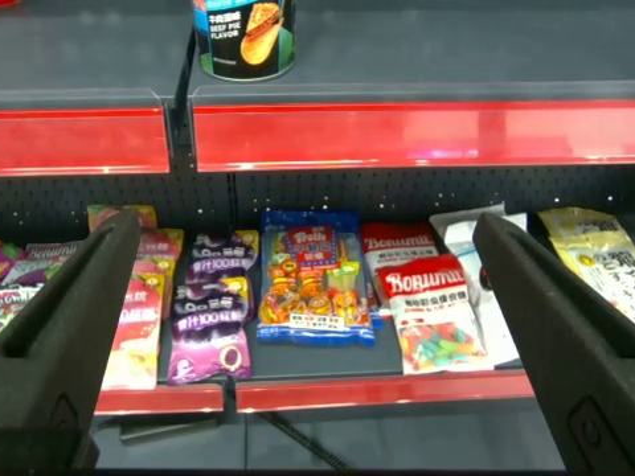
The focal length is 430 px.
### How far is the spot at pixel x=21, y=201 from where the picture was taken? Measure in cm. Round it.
Looks like 66 cm.

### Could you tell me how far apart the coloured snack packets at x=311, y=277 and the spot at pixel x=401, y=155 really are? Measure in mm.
Just about 372 mm.

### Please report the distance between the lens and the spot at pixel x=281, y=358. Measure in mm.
I'd say 566 mm.

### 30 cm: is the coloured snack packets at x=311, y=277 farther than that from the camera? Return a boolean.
True

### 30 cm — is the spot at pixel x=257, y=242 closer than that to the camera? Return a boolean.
False

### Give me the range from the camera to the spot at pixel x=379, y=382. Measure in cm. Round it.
Around 57 cm.

